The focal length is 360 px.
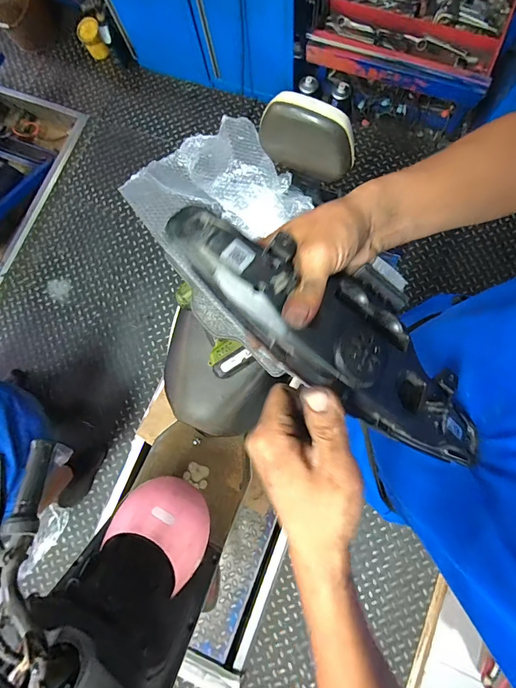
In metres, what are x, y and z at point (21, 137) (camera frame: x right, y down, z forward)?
(-1.231, -1.085, 1.795)

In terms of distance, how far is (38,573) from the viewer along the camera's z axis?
1525mm

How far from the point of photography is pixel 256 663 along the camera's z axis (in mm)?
1446

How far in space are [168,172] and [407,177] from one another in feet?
2.295

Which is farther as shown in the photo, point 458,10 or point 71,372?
point 71,372

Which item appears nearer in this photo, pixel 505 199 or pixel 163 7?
pixel 505 199

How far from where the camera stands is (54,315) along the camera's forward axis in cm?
163.3

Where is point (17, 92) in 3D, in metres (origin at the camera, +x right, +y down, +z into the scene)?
(-1.170, -1.229, 1.656)

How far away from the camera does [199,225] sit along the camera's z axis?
0.892 feet

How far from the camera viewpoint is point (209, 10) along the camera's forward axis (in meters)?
1.217

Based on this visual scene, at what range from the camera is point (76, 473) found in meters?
1.512

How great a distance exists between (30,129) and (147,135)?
662 mm

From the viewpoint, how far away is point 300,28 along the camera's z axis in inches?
51.17

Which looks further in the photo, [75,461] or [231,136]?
[75,461]

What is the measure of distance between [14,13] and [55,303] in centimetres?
129.5

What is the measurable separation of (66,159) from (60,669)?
188.5 cm

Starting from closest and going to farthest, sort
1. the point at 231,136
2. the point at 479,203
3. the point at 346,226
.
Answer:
the point at 346,226
the point at 479,203
the point at 231,136

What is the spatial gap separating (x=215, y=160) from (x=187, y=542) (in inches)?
32.60

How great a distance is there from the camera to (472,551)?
0.296m

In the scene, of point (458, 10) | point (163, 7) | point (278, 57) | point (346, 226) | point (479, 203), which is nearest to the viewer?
point (346, 226)

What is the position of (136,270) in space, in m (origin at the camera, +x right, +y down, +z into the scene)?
(-0.563, -0.354, 1.651)

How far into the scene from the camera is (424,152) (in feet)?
5.326

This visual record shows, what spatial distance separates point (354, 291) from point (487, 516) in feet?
0.684
